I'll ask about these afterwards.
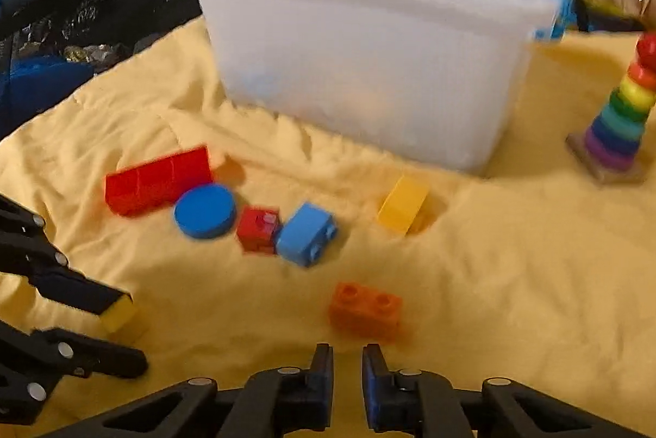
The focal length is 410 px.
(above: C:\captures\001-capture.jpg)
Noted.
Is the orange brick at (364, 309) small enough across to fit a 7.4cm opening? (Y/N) Y
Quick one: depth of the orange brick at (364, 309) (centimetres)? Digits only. 18.0
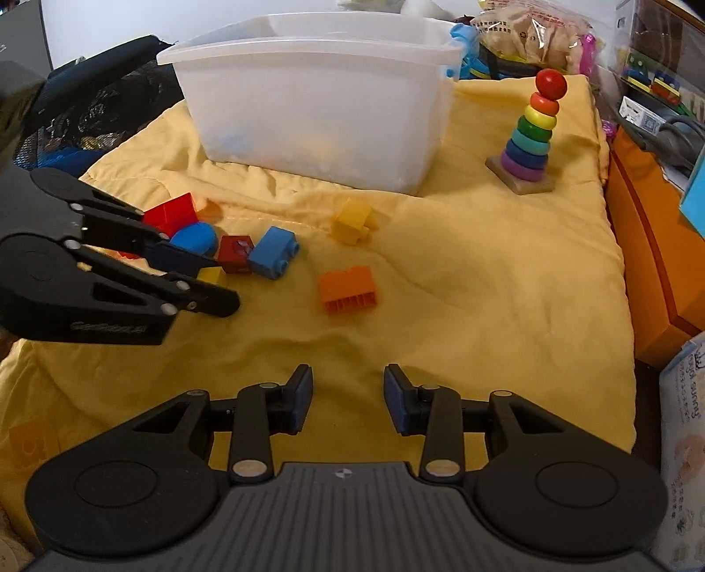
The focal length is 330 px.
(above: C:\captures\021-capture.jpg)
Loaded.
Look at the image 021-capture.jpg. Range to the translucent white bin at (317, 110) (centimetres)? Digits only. 21.6
